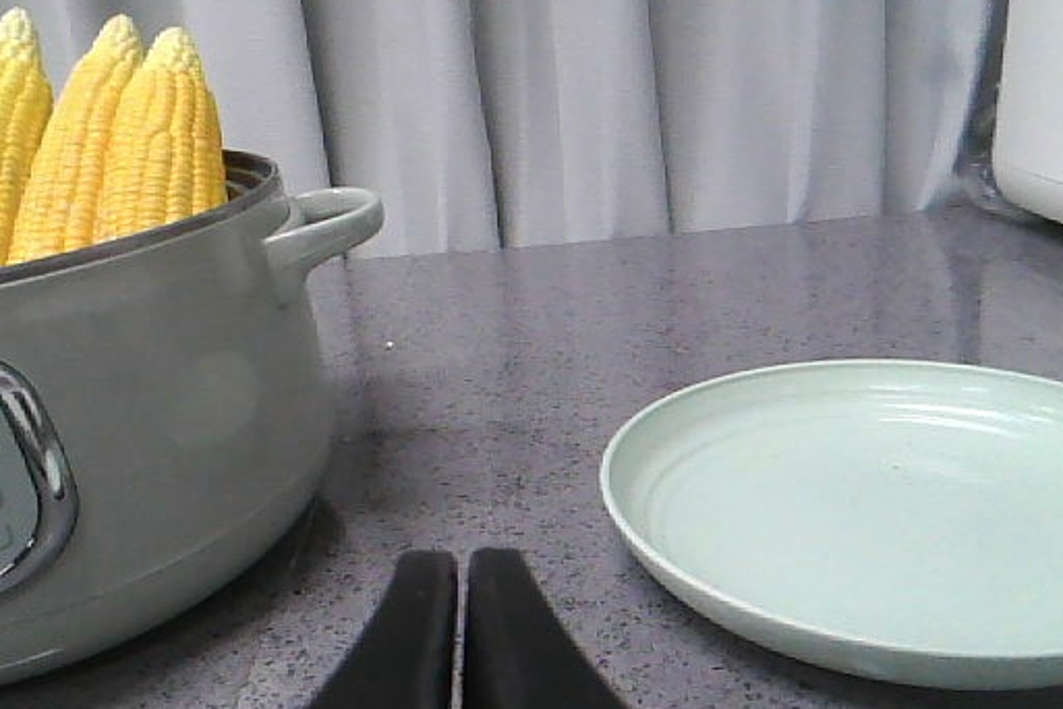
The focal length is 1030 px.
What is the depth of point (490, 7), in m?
0.729
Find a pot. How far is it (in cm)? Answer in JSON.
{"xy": [56, 444], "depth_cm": 28.2}
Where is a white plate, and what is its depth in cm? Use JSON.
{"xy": [900, 521], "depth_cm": 35.1}
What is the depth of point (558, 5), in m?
0.729
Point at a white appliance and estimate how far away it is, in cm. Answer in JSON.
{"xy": [1059, 133], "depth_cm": 61.0}
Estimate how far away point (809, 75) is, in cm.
72.8
